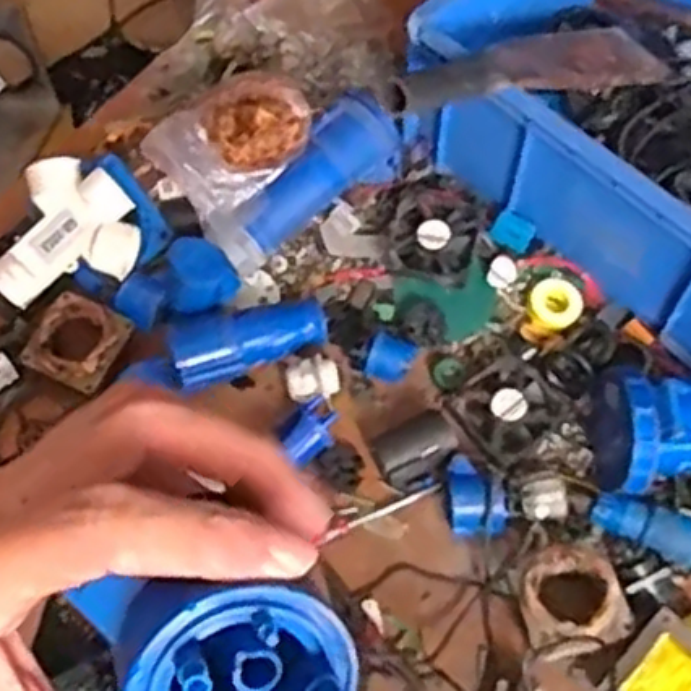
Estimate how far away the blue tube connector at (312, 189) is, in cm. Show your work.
Edge pixels: (226, 257), (386, 111)
True size ≈ 20.6 cm
Size in pixels = √((386 − 226)² + (257 − 111)²) = 217 px
Focal length ≈ 1000 px
Distance from the camera = focal length × true size ÷ size in pixels = 1000 × 20.6 ÷ 217 = 94.9 cm
